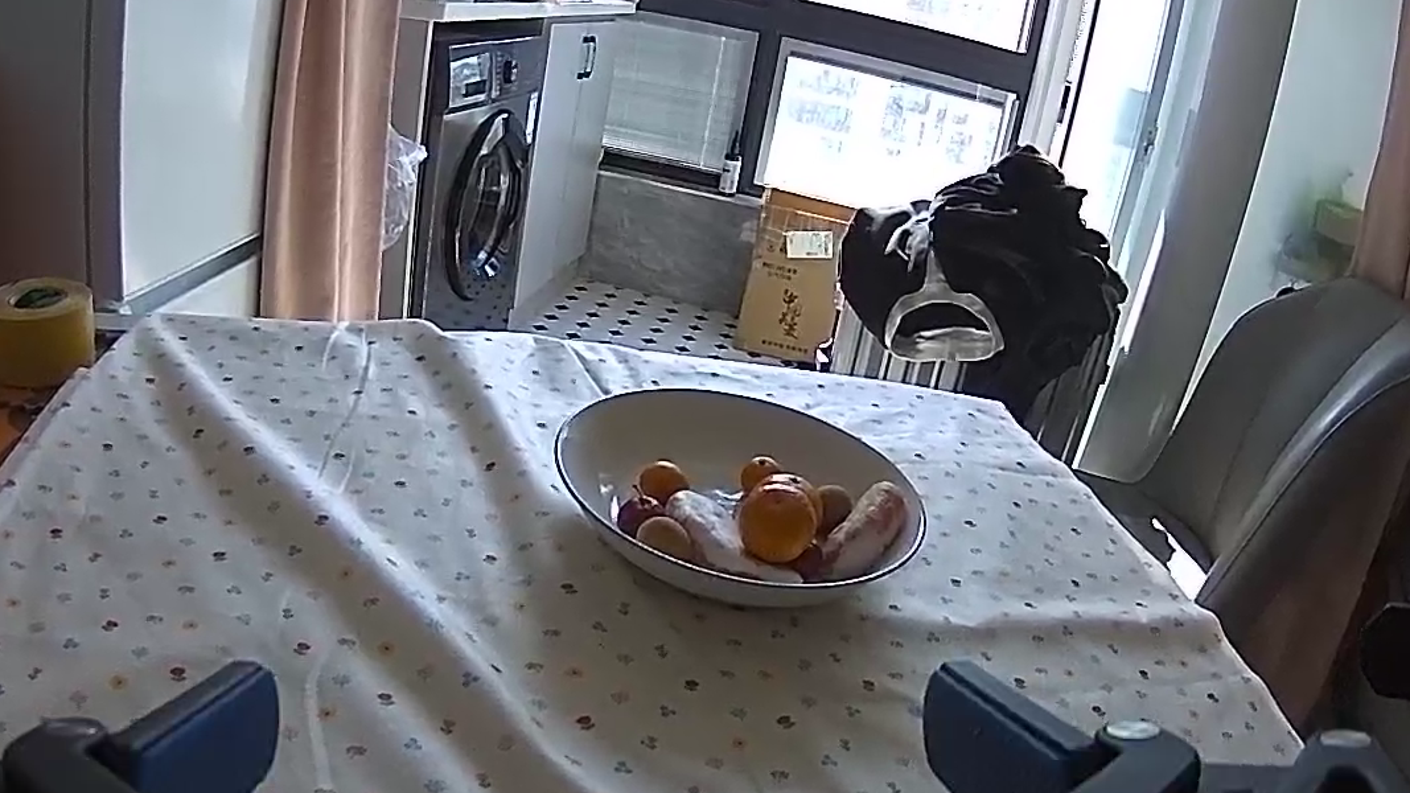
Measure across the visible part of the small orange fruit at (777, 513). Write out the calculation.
Real size ~ 4.1 cm
Edge pixels: (777, 480), (777, 563)
Size in the image = 563 - 480 = 83 px
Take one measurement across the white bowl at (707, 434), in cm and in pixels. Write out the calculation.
Real size ~ 20.1 cm
Edge pixels: (555, 454), (919, 545)
Size in the image = sqrt((919 - 555)**2 + (545 - 454)**2) = 375 px
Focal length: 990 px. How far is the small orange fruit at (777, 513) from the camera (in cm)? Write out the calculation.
Depth = focal length * real size / size in the image = 990 * 4.1 / 83 = 48.9 cm
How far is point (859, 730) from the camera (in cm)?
41.6
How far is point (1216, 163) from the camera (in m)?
1.249
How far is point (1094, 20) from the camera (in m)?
2.032
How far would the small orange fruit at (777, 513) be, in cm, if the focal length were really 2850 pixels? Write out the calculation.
Depth = focal length * real size / size in the image = 2850 * 4.1 / 83 = 140.8 cm
